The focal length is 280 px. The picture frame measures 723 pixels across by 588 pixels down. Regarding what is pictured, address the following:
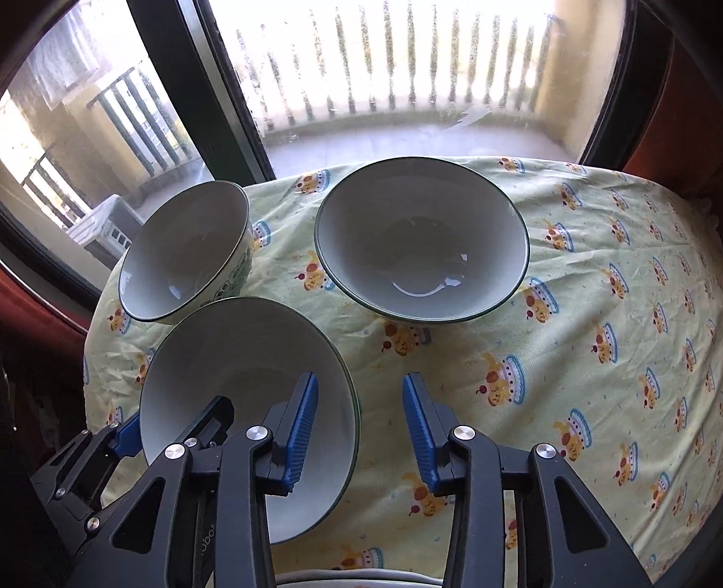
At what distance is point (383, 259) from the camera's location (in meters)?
0.187

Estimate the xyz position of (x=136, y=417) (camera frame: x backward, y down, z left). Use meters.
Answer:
(-0.116, 0.063, 0.132)

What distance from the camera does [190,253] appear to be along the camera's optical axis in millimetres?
210

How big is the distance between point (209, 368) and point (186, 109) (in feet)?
1.242

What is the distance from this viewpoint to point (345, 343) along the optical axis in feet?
0.648

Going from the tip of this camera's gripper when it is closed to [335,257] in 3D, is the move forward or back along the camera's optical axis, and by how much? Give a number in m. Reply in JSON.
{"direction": "forward", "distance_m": 0.027}

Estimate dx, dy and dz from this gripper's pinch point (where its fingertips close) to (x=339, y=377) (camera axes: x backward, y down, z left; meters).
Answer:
(0.006, -0.006, 0.010)

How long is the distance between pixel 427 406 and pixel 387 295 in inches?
3.62

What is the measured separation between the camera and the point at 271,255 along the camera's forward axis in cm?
23.3

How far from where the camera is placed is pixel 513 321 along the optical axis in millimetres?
190

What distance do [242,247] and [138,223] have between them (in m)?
1.451

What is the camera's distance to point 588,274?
199mm

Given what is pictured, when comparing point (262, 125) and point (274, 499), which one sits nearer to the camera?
point (274, 499)

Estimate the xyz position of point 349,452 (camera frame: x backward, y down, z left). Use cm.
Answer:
(-11.0, 6.1, 0.4)

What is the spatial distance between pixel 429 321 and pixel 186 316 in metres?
0.131

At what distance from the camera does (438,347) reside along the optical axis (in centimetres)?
18.9

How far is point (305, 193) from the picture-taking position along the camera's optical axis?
26.6 cm

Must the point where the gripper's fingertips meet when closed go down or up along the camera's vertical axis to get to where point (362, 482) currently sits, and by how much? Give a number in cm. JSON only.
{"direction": "down", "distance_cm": 7.5}

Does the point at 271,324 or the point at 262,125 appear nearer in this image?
the point at 271,324

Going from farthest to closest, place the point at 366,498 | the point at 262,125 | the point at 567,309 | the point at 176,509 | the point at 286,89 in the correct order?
the point at 262,125, the point at 286,89, the point at 567,309, the point at 366,498, the point at 176,509

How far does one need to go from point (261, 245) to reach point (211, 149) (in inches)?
10.32

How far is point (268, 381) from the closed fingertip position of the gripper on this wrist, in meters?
0.053

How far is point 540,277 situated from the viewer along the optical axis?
0.666ft

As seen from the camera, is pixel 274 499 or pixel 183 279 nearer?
pixel 274 499

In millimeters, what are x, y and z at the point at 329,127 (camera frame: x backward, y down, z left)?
(-424, -331, 54)

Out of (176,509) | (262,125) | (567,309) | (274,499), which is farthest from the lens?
(262,125)
